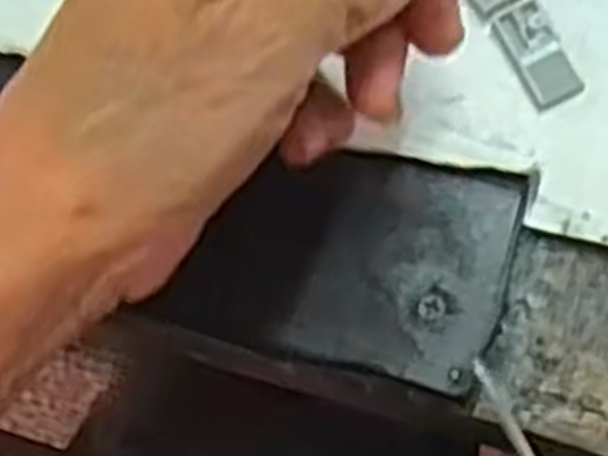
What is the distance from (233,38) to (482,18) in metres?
0.122

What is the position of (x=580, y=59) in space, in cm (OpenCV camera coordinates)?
(7.2, -4.4, 31.4)

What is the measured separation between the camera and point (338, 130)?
27.5 centimetres

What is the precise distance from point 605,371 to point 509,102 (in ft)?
0.242

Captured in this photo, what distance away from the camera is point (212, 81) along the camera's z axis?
21.3cm

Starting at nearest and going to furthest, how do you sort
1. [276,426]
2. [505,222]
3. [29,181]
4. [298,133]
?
[29,181] < [298,133] < [505,222] < [276,426]

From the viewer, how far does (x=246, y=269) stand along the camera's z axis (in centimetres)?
29.3

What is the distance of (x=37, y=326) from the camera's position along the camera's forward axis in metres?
0.222

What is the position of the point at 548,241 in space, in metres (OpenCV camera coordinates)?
(0.062, 0.003, 0.303)

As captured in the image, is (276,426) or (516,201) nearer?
(516,201)

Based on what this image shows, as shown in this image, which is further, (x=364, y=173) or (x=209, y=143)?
(x=364, y=173)

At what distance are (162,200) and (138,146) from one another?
0.010 meters

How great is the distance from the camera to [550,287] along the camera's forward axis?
301 mm

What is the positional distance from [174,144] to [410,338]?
3.89 inches

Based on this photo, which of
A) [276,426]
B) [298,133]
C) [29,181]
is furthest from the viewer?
[276,426]

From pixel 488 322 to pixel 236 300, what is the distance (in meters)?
0.061

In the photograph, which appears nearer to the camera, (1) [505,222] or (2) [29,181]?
(2) [29,181]

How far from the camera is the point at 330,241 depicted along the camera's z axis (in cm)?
29.7

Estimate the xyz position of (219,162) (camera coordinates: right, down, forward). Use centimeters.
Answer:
(-1.5, -1.1, 21.7)

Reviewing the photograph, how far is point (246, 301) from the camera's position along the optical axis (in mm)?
292

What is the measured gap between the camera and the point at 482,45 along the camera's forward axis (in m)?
0.319

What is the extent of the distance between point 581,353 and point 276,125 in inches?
4.50

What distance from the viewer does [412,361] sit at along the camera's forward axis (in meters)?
0.286
